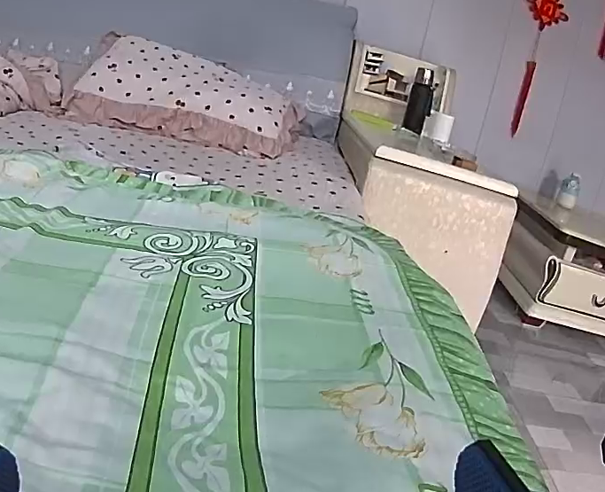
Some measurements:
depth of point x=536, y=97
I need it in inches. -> It's 99.1 in away.
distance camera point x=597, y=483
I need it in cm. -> 127.0 cm.
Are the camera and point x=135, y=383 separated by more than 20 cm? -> Yes
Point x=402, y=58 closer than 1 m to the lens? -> No
